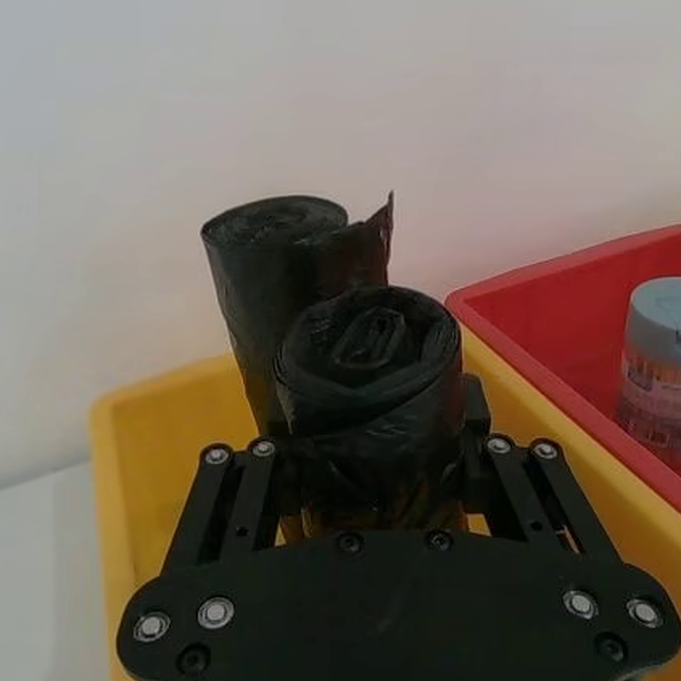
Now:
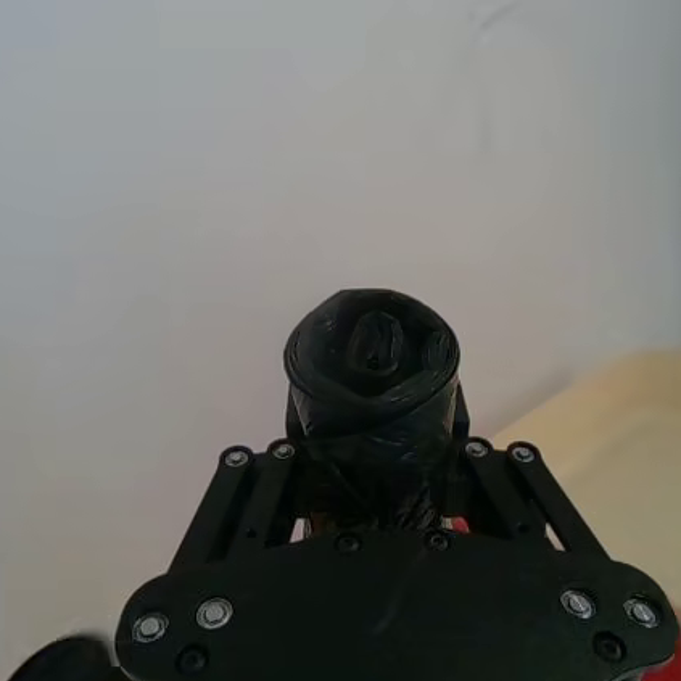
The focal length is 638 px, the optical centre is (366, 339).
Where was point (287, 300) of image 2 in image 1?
out of view
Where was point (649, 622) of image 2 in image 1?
on the gripper
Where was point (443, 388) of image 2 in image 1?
moved
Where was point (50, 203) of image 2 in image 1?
out of view
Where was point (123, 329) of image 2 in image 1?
out of view
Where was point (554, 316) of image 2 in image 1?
out of view
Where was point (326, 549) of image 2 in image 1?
on the gripper
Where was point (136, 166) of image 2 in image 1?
out of view
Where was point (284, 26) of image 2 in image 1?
out of view
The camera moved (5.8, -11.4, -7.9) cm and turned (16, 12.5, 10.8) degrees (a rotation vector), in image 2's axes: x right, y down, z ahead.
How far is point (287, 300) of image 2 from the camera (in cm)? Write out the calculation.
Match in image 1: out of view, so can't triangulate
Depth by eye ≈ 49.0 cm
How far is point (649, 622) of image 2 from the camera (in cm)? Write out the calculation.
Match in image 1: it moves with the camera, so can't triangulate
Depth by eye ≈ 10.0 cm
